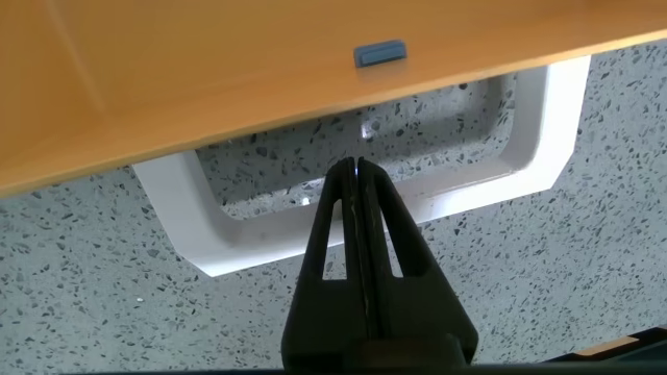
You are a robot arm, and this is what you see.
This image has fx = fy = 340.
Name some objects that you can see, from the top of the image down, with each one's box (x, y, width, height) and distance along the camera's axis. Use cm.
- blue-gray eraser: [354, 40, 52, 28], 10.5 cm
- white plastic frame: [133, 56, 457, 220], 11.0 cm

